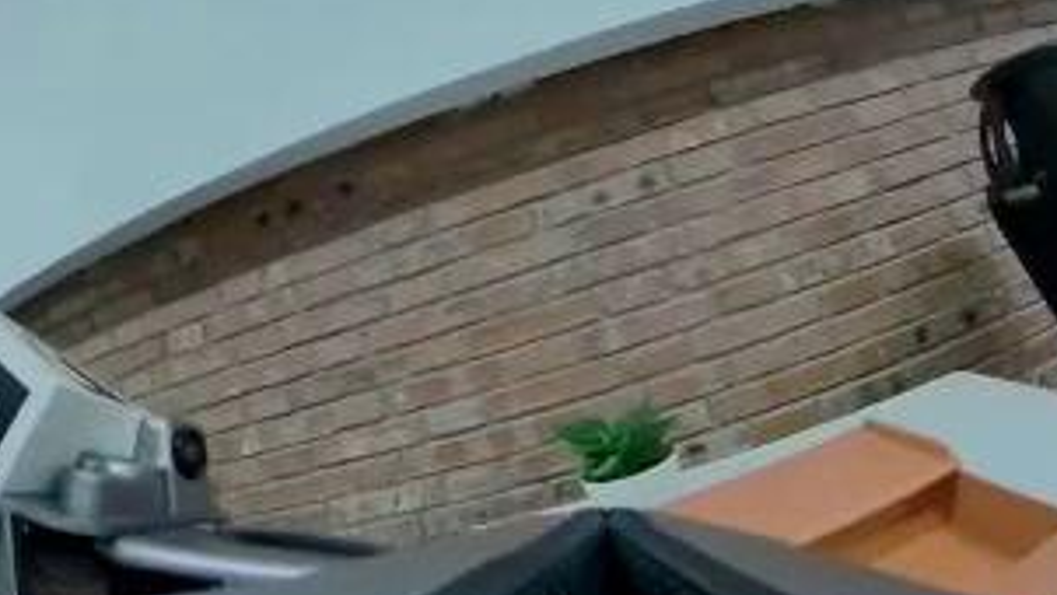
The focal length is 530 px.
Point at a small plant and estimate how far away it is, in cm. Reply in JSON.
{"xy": [624, 446], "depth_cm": 52.8}
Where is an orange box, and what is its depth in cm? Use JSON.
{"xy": [883, 502], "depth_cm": 35.0}
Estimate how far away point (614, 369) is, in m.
0.90
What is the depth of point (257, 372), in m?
0.93
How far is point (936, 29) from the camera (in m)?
0.92
